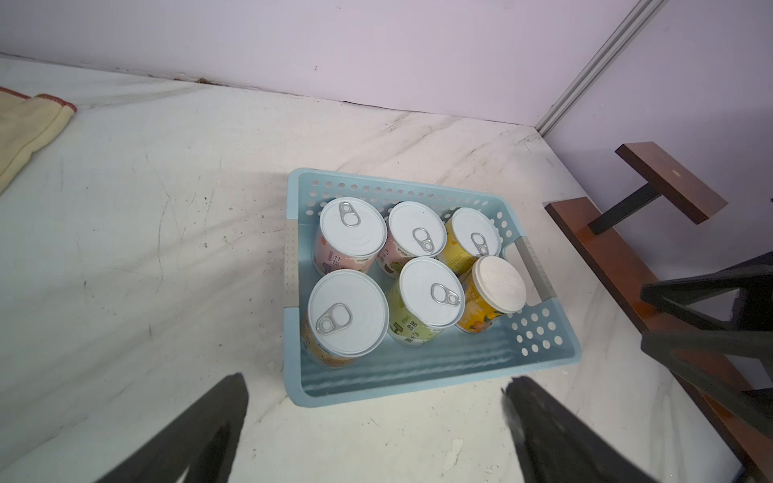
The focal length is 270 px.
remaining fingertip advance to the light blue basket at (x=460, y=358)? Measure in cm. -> 16.5
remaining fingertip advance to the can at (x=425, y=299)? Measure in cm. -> 16.0
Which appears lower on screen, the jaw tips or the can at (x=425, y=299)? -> the jaw tips
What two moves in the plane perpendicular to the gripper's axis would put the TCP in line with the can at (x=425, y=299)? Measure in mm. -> 47 right; 90 down
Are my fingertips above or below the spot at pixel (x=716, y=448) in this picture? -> above
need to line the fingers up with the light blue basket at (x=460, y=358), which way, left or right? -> right
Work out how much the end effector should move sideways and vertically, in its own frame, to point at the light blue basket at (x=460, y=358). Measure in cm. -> 9.6 right; 17.7 down
